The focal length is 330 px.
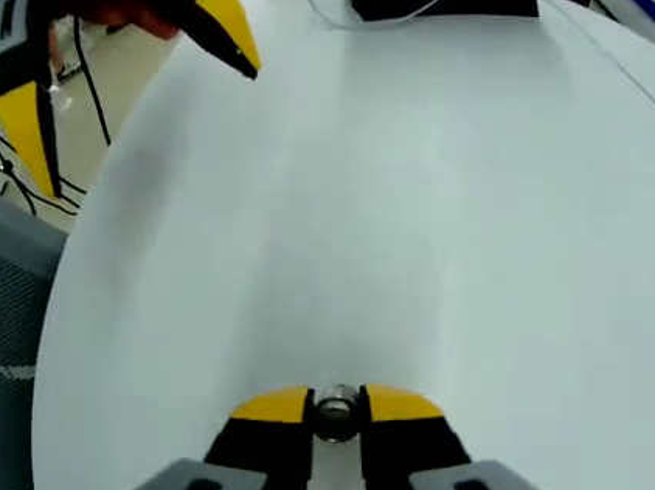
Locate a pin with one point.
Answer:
(336, 413)

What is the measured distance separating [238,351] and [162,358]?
0.152ft

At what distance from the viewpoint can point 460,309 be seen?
0.503 ft

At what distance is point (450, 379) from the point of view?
0.462 ft

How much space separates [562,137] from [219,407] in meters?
0.285

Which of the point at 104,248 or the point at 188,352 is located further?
the point at 104,248

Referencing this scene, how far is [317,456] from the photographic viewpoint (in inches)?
5.19

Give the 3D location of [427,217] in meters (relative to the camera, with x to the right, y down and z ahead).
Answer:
(0.055, -0.015, 0.174)

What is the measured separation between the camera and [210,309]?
16.4cm

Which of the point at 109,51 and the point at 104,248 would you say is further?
the point at 109,51

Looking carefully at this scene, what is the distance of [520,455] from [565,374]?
5.0 cm

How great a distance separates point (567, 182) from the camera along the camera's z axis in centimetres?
17.5

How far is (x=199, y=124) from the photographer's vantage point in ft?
0.711

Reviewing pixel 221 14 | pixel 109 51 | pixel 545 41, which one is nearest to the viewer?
pixel 221 14

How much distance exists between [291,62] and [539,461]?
1.055ft

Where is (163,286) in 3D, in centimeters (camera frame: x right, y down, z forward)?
(-9.4, 2.4, 17.1)

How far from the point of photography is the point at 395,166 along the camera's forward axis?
0.188 m

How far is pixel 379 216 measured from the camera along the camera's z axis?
0.176 meters
